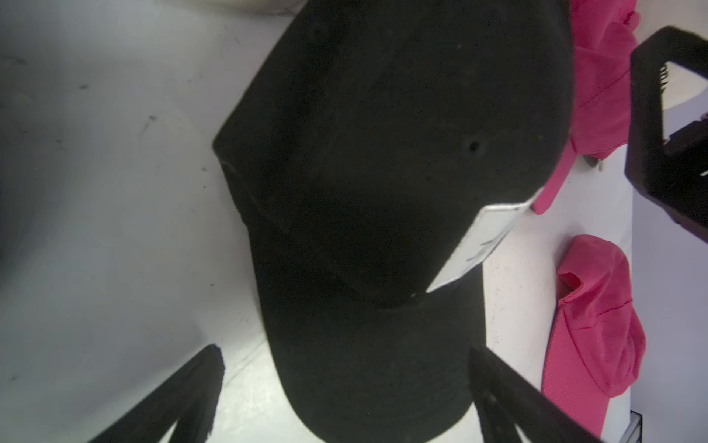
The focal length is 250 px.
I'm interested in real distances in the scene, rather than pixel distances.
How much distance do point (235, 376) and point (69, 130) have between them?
4.23 inches

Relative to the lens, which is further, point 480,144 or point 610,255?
point 610,255

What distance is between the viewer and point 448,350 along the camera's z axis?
166 millimetres

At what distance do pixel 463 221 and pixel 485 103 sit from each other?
0.035m

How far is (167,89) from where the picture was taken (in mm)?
98

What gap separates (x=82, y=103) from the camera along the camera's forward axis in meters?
0.085

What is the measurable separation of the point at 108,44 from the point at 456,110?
0.122 metres

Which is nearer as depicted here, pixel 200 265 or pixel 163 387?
pixel 163 387

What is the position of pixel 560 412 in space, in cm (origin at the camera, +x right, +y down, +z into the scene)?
(5.5, 4.7, 6.4)

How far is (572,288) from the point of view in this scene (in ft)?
0.952

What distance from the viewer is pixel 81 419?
0.282 feet

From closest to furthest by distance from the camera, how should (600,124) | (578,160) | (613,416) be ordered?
(600,124), (578,160), (613,416)

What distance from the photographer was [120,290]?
0.091m

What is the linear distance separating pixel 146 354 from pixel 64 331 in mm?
26

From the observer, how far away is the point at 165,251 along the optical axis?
0.321 feet

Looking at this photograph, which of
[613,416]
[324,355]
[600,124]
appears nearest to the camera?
[324,355]

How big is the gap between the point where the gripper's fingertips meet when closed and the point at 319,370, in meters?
0.039

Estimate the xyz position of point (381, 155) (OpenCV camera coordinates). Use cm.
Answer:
(1.0, -1.8, 7.7)

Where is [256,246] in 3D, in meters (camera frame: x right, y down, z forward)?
(-0.042, 0.012, 0.113)

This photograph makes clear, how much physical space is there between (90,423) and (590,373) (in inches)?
16.56

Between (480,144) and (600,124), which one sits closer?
(480,144)

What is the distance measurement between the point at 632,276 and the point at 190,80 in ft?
2.511

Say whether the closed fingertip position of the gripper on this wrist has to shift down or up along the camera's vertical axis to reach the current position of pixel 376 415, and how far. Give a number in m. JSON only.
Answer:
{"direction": "down", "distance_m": 0.053}

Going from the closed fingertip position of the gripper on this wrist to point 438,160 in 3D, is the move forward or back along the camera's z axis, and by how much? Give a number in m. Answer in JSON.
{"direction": "back", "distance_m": 0.018}

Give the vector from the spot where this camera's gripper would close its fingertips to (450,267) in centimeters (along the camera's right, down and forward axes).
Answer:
(4.0, -3.2, 0.3)

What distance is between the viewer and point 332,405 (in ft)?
0.425

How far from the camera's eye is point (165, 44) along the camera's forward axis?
97mm
